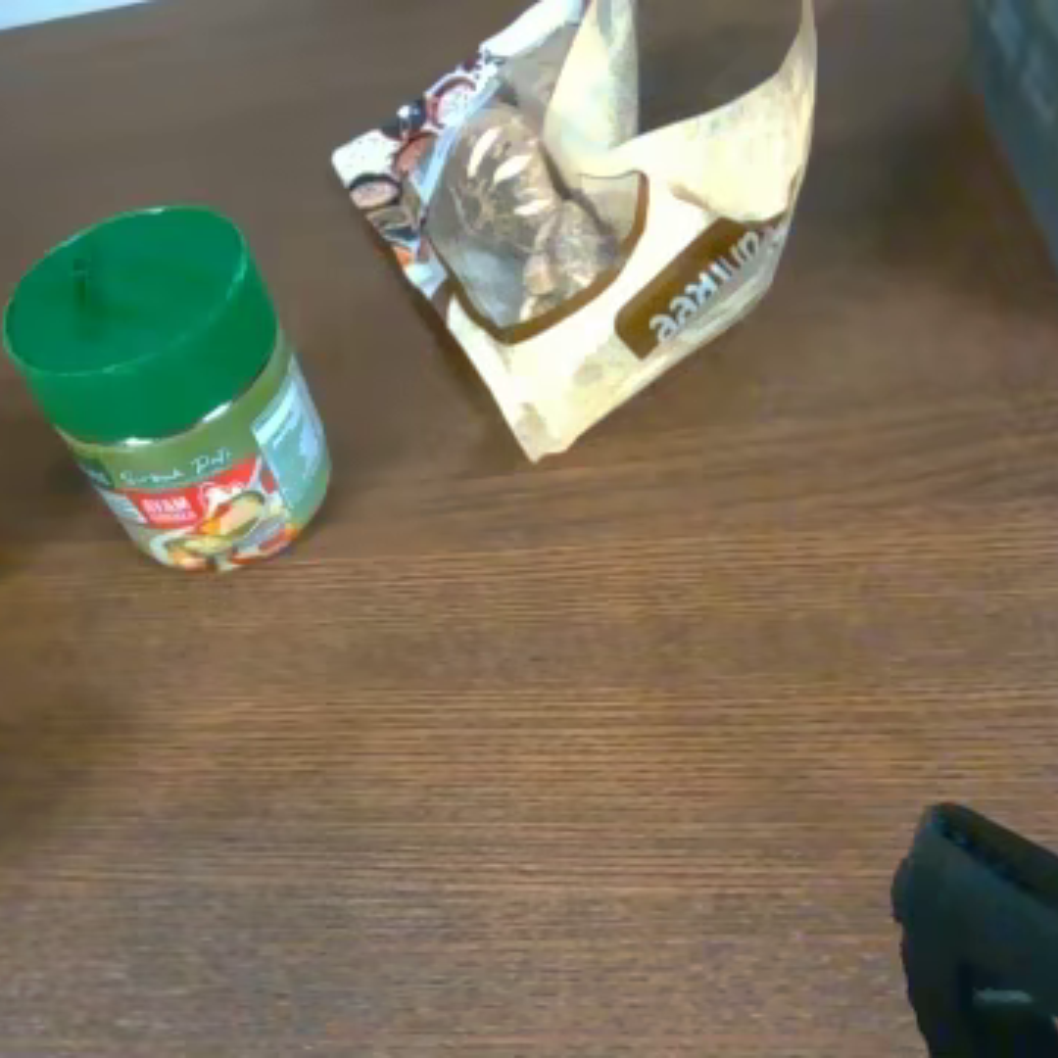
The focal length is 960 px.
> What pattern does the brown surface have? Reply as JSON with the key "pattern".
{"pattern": "wood grain"}
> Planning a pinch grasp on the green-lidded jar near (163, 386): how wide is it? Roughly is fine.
Probably around 6 centimetres.
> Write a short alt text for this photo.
A jar and an opened food pouch sit on a brown tabletop.
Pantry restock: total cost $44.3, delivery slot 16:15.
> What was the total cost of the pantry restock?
The pantry restock cost $44.3 in total.
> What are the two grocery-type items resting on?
A brown wooden surface
